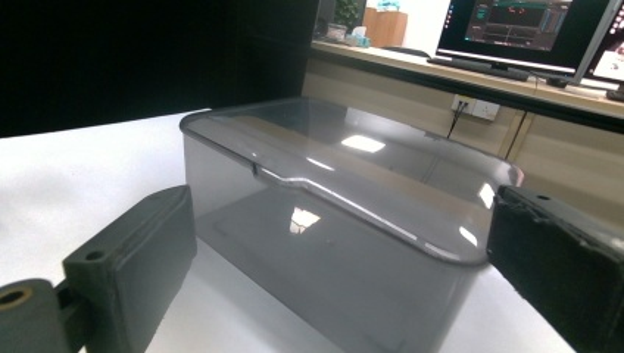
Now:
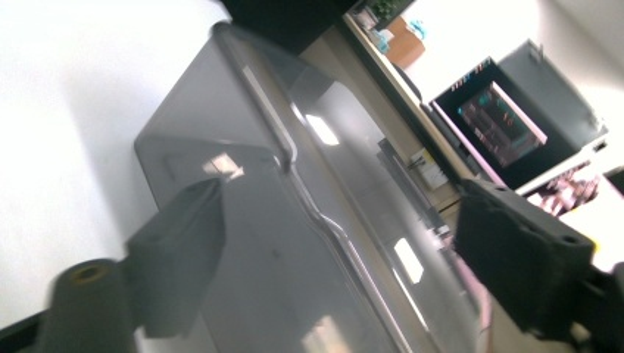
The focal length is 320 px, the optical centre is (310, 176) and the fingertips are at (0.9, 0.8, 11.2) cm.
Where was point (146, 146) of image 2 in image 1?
[198, 224]
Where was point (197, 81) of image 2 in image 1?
[197, 162]
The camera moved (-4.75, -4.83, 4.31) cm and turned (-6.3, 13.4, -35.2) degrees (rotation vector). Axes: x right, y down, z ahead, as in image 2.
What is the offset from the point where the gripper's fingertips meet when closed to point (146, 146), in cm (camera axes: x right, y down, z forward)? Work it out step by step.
Match in image 1: (198, 224)
Lens distortion: small
Without the rotation = (198, 224) rotated by (6.3, -13.4, 35.2) degrees = (112, 88)
Shift in y = 88 - 146 = -58 px
Pixels from centre = 88 - 176 = -88 px
Depth = (focal length * move down - pixels from centre * move ahead) / shift = (320 * (-4.83) - (-88) * 4.31) / (-58) = (-1545.6 - (-379.28)) / (-58) = -1166.32 / (-58) = 20.1 cm
Right of the camera = (x - centre x) * depth / focal length = (146 - 310) * 20.1 / 320 = -10.3 cm
Down from the camera = (y - centre y) * depth / focal length = (146 - 176) * 20.1 / 320 = -1.9 cm
Offset = (right, down, depth) - fingertips = (-10.3, -1.9, 20.1) - (0.9, 0.8, 11.2) = (-11.2, -2.7, 8.9) cm
Is that point where the fingertips would close? no
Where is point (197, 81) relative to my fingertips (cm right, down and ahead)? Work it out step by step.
Match in image 1: (197, 162)
Lens distortion: small
Without the rotation = (197, 162) rotated by (6.3, -13.4, 35.2) degrees = (150, 29)
Shift in y = 29 - 81 = -52 px
Pixels from centre = 29 - 176 = -147 px
Depth = (focal length * move down - pixels from centre * move ahead) / shift = (320 * (-4.83) - (-147) * 4.31) / (-52) = (-1545.6 - (-633.57)) / (-52) = -912.03 / (-52) = 17.5 cm
Right of the camera = (x - centre x) * depth / focal length = (197 - 310) * 17.5 / 320 = -6.2 cm
Down from the camera = (y - centre y) * depth / focal length = (81 - 176) * 17.5 / 320 = -5.2 cm
Offset = (right, down, depth) - fingertips = (-6.2, -5.2, 17.5) - (0.9, 0.8, 11.2) = (-7.1, -6.0, 6.3) cm
Is that point where the fingertips would close? no
